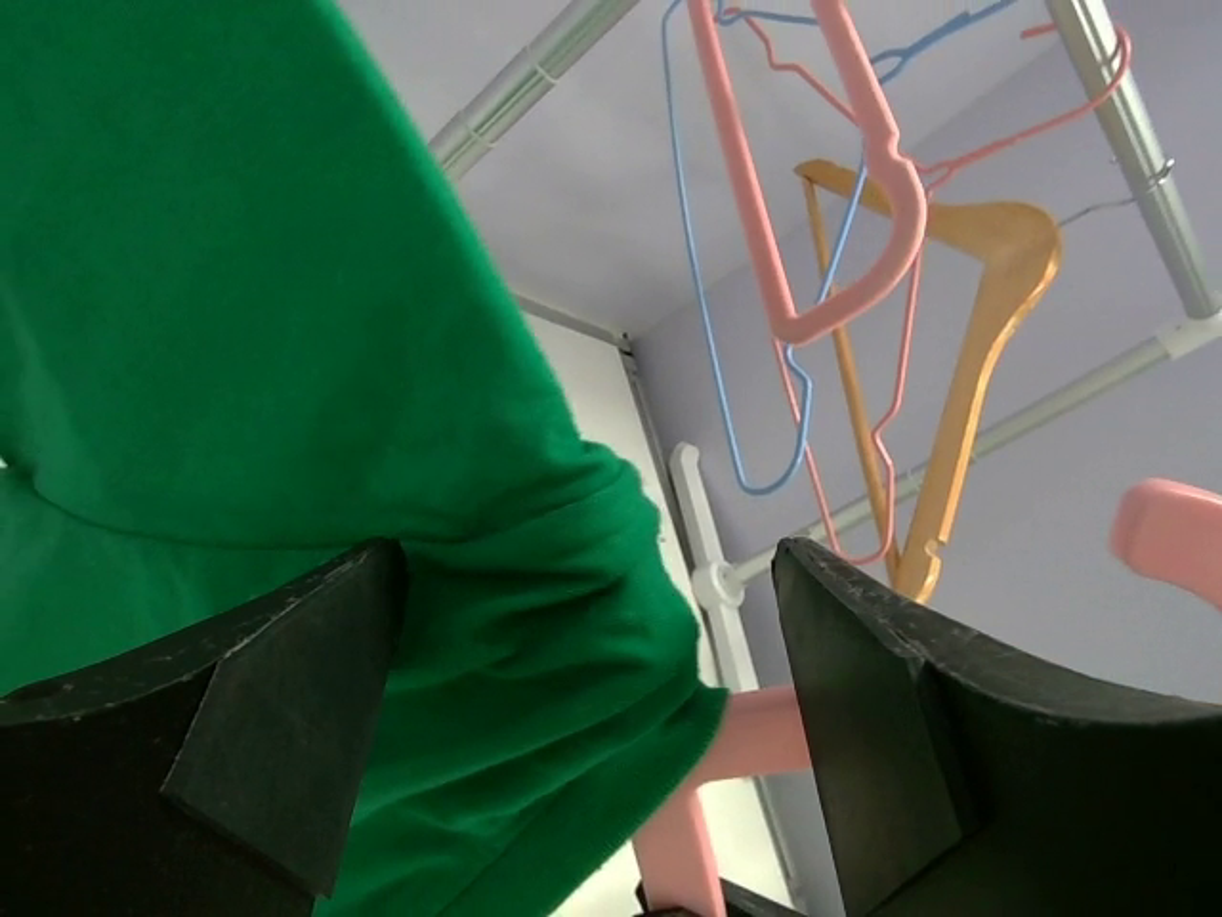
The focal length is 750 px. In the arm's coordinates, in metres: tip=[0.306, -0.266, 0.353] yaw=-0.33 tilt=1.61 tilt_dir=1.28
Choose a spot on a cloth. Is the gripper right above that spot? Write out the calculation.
Cloth: at (273, 363)
Spot straight below the gripper: (587, 550)
Gap right in the image ≈ -0.063 m
Gap up in the image ≈ 0.022 m
Image right, in the arm's axes = (cos(yaw), sin(yaw)) = (cos(-0.33), sin(-0.33)) = (0.946, -0.324)
Image up, in the arm's axes = (-sin(yaw), cos(yaw)) = (0.324, 0.946)
Move = gap right × image right + gap up × image up = -0.063 × (0.946, -0.324) + 0.022 × (0.324, 0.946) = (-0.052, 0.041) m
New position = tip + move = (0.306, -0.266) + (-0.052, 0.041) = (0.254, -0.225) m
Length of the move = √((-0.052)² + 0.041²) = 0.066 m
Lined up (within 0.02 m)? 0.066 ≥ 0.02, so no
